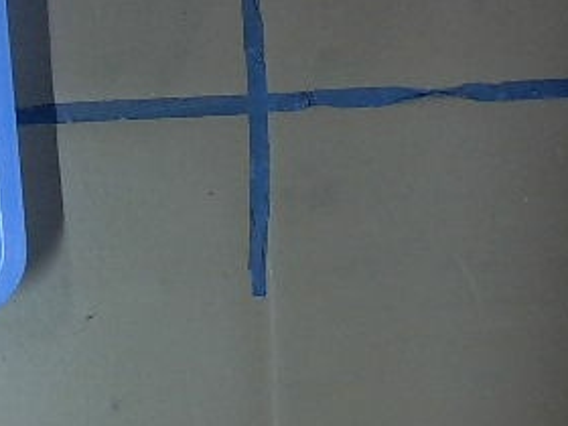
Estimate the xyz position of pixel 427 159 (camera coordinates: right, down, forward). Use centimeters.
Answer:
(7.3, -2.7, 49.6)

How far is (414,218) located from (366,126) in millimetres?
54

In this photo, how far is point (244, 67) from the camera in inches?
19.00

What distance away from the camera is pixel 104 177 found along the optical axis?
48.6 centimetres

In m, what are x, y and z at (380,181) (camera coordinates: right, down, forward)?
(0.049, -0.016, 0.496)

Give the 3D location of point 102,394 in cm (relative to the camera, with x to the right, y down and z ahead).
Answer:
(-9.9, 9.9, 50.5)

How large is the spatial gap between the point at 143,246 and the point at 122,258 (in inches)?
0.50

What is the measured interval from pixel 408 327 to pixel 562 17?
0.175m

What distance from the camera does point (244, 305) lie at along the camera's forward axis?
502mm

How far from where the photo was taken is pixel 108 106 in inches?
18.92

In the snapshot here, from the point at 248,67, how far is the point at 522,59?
138mm

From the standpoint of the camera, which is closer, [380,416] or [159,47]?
[159,47]

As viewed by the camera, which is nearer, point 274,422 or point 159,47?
point 159,47

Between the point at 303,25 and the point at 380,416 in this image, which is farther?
the point at 380,416

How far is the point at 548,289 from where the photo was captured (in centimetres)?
51.1

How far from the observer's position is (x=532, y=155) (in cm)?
50.0

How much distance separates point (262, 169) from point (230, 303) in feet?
0.241

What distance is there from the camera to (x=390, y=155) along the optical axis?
0.494m

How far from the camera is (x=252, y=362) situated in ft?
1.663

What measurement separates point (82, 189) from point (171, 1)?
0.347 feet

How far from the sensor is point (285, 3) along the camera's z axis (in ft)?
1.572
